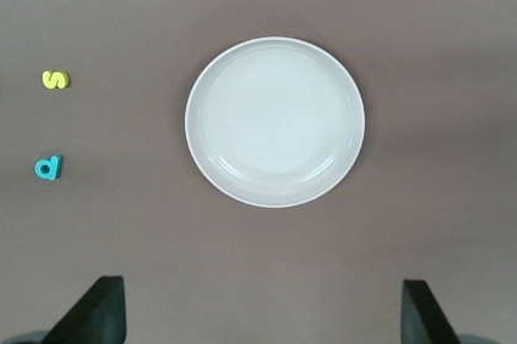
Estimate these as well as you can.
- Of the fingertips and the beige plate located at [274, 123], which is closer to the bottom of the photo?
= the fingertips
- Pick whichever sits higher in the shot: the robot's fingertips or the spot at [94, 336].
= the robot's fingertips
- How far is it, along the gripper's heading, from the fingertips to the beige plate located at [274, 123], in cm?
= 37.9
